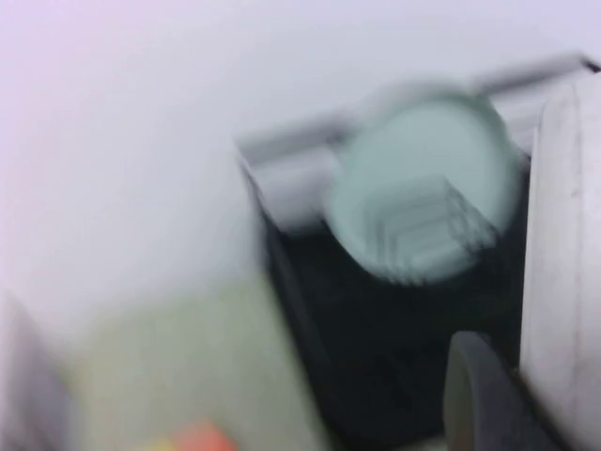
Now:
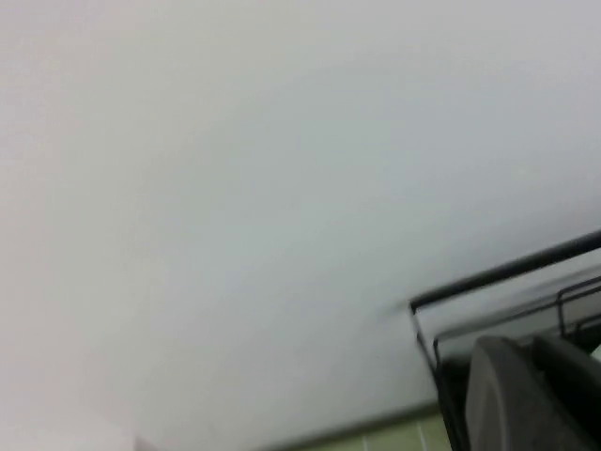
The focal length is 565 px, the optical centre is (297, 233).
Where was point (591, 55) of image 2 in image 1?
out of view
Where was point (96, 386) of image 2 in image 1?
out of view
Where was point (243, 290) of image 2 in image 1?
[121, 108]
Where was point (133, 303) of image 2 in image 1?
[32, 97]
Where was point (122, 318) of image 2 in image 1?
[19, 110]
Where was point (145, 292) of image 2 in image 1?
[44, 89]
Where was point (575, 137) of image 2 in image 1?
[352, 36]
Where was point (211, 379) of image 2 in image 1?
[76, 195]
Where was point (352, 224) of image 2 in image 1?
[210, 66]
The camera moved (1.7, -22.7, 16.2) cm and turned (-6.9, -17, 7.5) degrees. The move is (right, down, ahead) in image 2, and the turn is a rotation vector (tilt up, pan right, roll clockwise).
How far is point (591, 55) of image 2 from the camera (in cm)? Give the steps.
Same point in image 1: out of view, so can't triangulate
Depth ≈ 32.0 cm
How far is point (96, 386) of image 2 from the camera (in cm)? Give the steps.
Same point in image 1: out of view, so can't triangulate
Depth ≈ 48.2 cm
